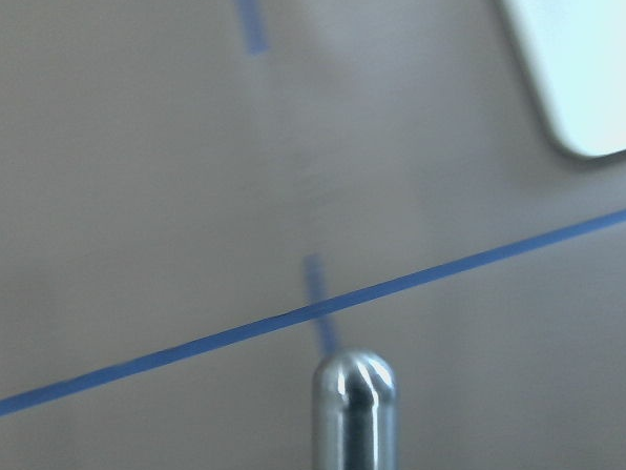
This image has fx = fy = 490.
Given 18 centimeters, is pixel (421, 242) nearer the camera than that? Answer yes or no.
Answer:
no
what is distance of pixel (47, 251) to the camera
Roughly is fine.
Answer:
33 centimeters
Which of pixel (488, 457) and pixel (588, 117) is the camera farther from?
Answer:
pixel (588, 117)
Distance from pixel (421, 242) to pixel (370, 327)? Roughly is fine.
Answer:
8 centimeters
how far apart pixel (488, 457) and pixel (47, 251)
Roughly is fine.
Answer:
34 centimeters
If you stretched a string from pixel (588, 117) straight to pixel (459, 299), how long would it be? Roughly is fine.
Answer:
21 centimeters
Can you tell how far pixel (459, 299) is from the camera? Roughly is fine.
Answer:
37 centimeters
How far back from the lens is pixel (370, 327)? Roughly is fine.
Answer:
35 centimeters
